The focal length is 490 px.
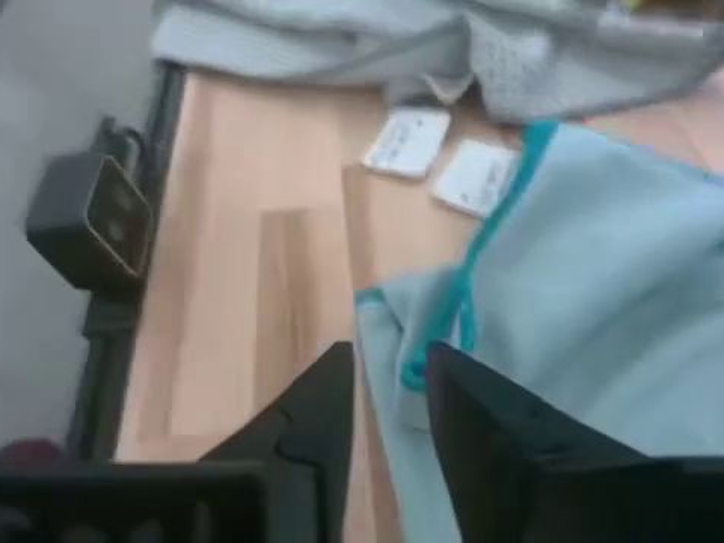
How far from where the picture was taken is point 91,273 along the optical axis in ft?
0.687

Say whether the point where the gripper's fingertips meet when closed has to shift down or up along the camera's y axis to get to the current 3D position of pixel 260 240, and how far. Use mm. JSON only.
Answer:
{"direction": "up", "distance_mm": 34}

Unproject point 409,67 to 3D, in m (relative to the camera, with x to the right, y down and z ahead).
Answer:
(0.027, -0.116, 0.280)

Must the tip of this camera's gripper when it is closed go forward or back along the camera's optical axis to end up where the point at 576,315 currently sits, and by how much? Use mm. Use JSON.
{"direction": "forward", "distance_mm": 81}

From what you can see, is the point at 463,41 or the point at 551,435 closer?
the point at 551,435

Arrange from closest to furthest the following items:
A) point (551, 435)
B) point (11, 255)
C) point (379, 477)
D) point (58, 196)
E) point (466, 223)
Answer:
1. point (551, 435)
2. point (379, 477)
3. point (58, 196)
4. point (466, 223)
5. point (11, 255)

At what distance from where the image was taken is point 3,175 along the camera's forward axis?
1280mm

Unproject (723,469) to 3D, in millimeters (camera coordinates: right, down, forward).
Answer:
(26, 14, 36)

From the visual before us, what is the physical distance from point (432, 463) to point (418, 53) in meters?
0.218

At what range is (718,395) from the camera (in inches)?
7.21

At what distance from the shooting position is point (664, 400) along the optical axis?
0.601 ft

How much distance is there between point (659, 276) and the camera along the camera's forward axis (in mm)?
199

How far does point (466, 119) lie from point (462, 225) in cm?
7.9

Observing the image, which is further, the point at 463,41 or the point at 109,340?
the point at 463,41

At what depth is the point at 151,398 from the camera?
0.193 metres

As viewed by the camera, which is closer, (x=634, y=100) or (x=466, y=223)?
(x=466, y=223)

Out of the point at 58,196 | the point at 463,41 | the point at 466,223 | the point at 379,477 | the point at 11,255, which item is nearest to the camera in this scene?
the point at 379,477

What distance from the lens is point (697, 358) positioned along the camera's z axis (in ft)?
0.630

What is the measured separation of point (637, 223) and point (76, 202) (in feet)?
0.762

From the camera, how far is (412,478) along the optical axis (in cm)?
17.2

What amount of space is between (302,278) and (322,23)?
18.0cm

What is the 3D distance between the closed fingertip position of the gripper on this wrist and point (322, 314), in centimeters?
10.5

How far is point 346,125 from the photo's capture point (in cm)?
28.2

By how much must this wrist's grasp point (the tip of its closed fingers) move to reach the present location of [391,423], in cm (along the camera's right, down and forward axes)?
(0.4, 3.8, 7.3)

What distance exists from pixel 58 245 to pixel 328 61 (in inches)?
7.35

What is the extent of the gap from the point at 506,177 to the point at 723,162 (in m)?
0.108

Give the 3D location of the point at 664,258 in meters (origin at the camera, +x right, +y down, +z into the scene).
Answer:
(0.120, -0.005, 0.198)
